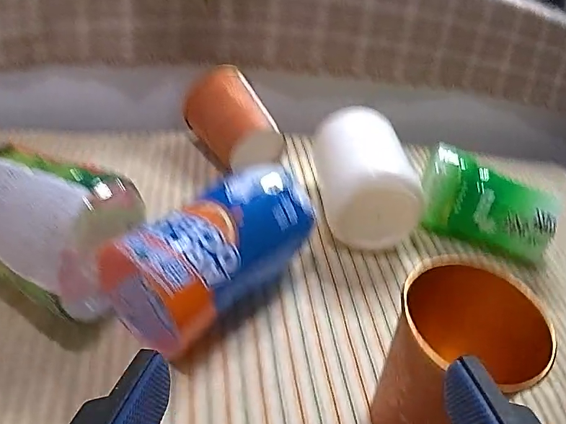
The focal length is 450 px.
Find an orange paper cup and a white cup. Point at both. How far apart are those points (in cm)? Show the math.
Orange paper cup: pixel (227, 114), depth: about 34.6 cm
White cup: pixel (367, 179), depth: about 28.3 cm
Offset across the image: about 12.0 cm
Depth offset = 34.6 - 28.3 = 6.3 cm
Straight-line distance = sqrt(offset across the image^2 + depth offset^2) = sqrt(12.0^2 + 6.3^2) = 13.6 cm
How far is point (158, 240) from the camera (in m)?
0.202
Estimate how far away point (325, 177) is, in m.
0.319
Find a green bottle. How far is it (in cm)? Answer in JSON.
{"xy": [471, 202], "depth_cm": 32.3}
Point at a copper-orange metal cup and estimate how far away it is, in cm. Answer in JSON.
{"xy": [459, 306], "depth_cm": 20.4}
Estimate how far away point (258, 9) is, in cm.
38.9
